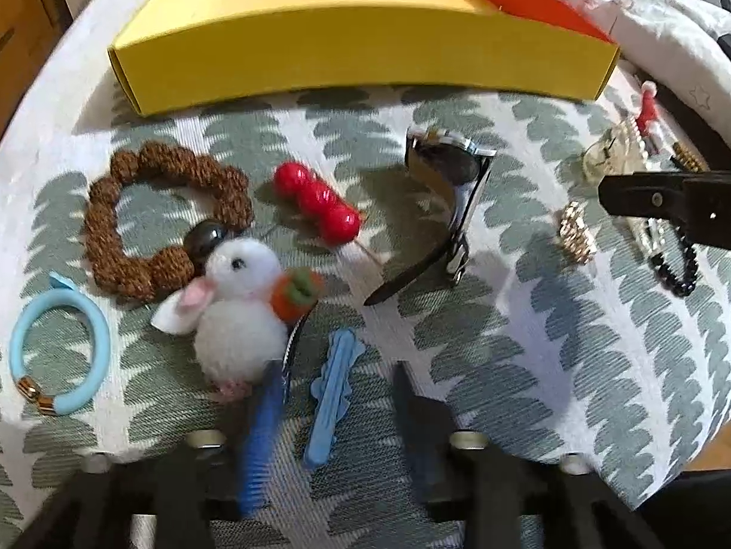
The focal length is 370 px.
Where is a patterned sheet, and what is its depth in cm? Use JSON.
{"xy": [550, 357], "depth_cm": 15.2}
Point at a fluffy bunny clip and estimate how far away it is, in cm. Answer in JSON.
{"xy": [241, 335], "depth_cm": 12.2}
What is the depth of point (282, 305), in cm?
13.0
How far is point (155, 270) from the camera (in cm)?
14.6
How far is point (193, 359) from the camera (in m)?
0.144
